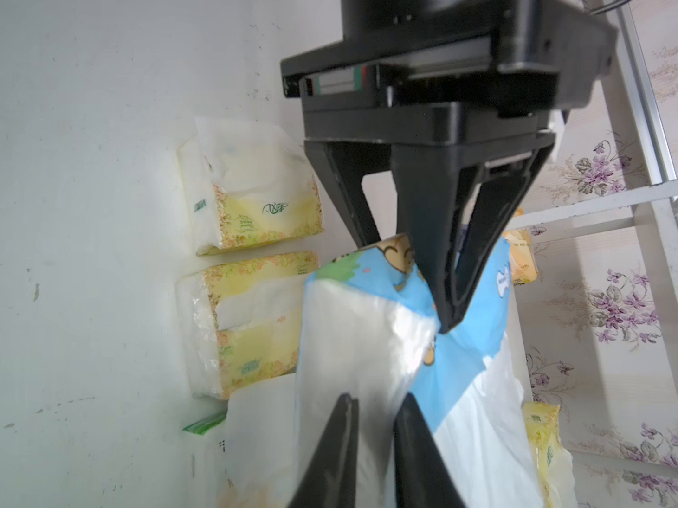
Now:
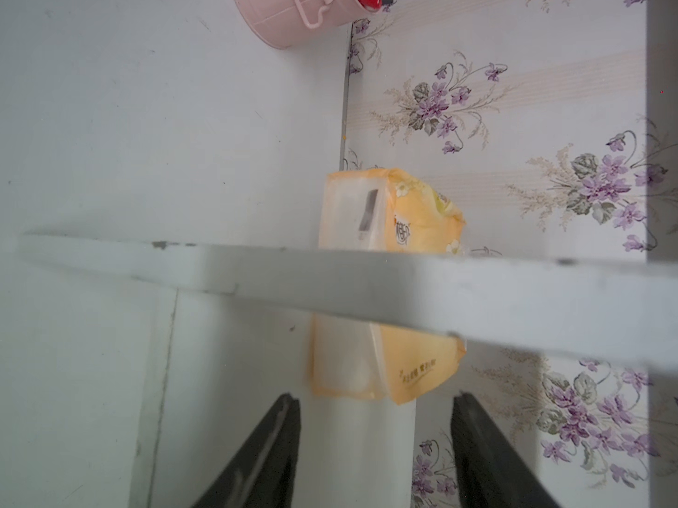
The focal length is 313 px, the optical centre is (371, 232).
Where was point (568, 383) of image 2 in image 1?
[603, 294]
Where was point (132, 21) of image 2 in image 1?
hidden
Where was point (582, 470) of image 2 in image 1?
[623, 342]
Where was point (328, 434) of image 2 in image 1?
hidden
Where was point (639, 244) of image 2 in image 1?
hidden
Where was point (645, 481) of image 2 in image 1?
[661, 336]
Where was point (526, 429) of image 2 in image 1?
[584, 328]
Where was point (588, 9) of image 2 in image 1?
hidden
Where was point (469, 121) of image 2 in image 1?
hidden
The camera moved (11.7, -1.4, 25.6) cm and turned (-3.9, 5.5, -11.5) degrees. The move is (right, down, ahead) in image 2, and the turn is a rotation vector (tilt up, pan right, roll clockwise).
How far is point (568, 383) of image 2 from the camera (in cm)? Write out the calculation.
In image 1: (603, 294)
Lens distortion: small, but non-square pixels can throw off triangulation
Depth ~ 32.5 cm
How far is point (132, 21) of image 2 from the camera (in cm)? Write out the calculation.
In image 1: hidden, so can't triangulate
Depth ~ 22.1 cm
